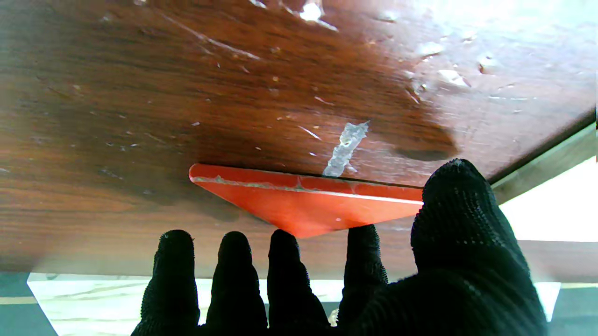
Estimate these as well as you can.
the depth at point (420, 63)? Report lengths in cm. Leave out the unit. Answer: 7.1
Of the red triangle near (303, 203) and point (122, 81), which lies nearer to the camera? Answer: point (122, 81)
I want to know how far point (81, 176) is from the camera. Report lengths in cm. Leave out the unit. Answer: 12.5
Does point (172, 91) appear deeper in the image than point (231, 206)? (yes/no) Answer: no
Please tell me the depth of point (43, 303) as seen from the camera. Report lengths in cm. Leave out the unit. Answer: 36.3
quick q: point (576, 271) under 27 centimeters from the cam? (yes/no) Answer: no
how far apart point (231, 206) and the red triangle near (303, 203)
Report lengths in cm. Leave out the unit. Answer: 5.6
